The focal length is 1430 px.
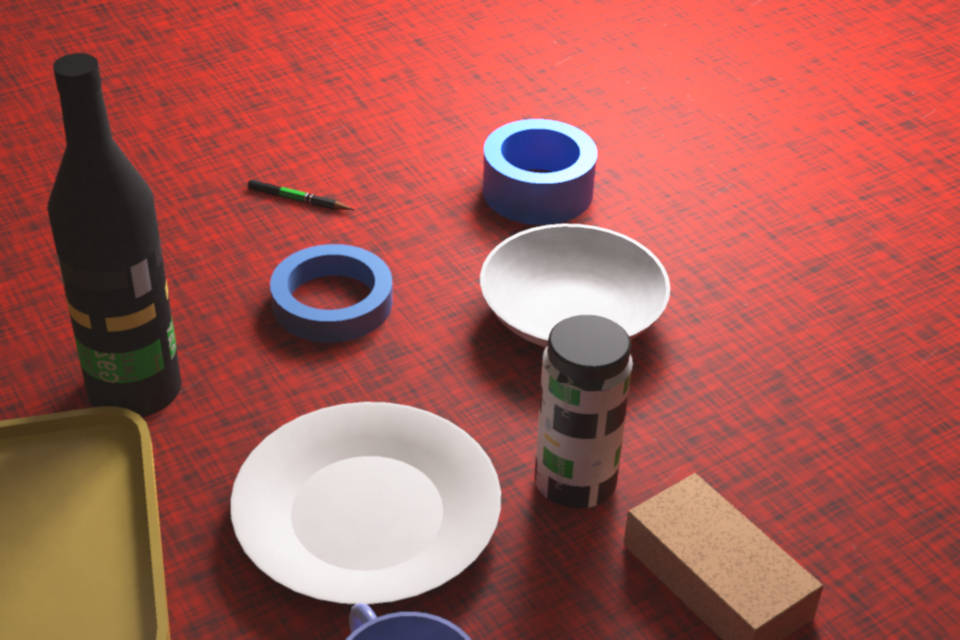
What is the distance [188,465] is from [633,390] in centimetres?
36.4

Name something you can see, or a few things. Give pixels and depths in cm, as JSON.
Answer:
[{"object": "bottle", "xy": [110, 255], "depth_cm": 103.3}, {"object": "jar", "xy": [582, 410], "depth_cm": 100.5}]

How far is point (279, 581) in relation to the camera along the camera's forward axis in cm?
99.4

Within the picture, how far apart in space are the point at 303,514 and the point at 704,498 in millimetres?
296

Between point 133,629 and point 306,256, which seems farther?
point 306,256

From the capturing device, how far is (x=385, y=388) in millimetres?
1174

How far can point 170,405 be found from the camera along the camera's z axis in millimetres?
1152

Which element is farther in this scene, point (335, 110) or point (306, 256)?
point (335, 110)

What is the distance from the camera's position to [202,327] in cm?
122.5

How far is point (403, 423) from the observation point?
3.678ft

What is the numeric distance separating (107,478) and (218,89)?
56.1cm

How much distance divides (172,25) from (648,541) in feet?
2.950

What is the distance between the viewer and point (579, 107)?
1.505 m

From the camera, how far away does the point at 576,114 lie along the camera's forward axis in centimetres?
149.5

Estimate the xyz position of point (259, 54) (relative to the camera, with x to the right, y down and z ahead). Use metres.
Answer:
(-0.242, -0.291, 1.570)

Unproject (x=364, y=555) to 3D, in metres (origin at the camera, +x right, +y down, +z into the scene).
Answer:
(-0.084, 0.170, 1.035)

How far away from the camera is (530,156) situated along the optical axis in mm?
1406

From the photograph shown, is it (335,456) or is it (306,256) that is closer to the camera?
(335,456)
